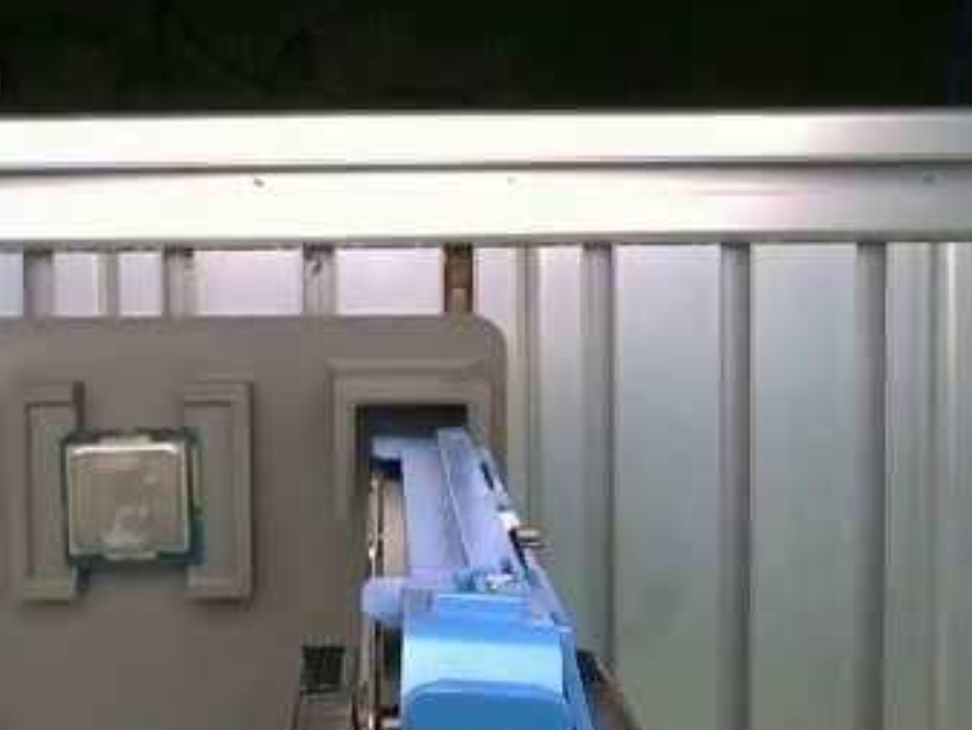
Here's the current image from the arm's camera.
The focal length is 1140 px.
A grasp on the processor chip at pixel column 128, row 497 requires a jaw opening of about 3.6 cm.
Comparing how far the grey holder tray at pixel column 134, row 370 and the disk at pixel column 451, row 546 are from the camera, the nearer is the disk.
